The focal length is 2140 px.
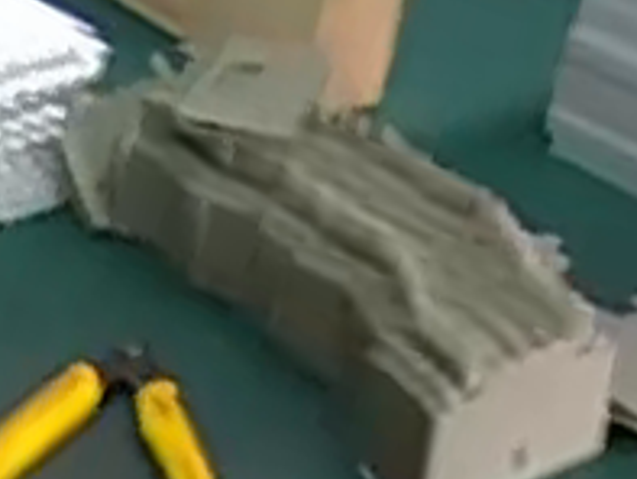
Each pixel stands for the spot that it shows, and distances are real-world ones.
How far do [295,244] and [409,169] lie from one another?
50 millimetres

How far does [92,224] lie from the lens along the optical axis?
80.4 cm

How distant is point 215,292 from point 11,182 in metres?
0.097

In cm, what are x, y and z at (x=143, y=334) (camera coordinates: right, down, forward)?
(-6.0, 3.3, 73.2)

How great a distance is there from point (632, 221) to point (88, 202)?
232 millimetres

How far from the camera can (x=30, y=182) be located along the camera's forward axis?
80.0 centimetres

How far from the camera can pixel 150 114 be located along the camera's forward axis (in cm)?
77.3

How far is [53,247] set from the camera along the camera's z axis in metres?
0.793

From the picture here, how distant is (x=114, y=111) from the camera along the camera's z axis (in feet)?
2.584

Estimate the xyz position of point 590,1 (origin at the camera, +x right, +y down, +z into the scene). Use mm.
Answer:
(109, -96, 886)

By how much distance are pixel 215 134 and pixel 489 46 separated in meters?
0.277

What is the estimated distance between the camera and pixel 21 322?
2.427ft

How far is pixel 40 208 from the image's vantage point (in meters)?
0.803

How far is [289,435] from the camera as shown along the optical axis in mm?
705

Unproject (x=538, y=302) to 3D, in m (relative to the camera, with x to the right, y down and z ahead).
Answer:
(0.070, 0.020, 0.705)

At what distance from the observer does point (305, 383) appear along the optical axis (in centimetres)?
75.1

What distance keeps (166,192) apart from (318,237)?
7.5cm

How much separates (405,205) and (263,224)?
49mm
